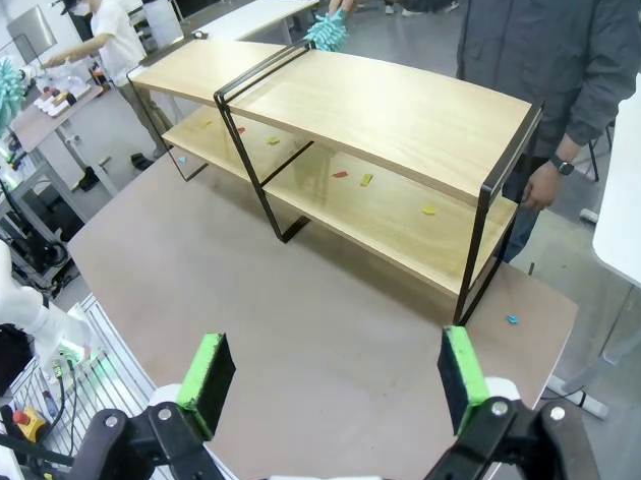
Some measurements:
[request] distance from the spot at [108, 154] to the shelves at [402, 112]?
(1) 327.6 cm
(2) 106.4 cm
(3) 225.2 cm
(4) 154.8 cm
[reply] 1
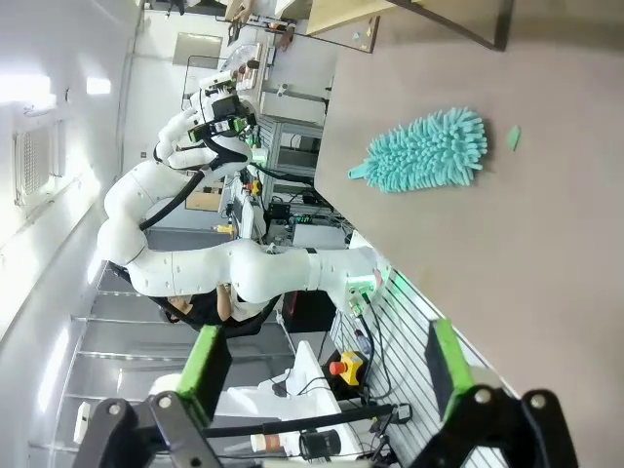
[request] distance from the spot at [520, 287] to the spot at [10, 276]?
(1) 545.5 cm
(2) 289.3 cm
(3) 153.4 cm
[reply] 2
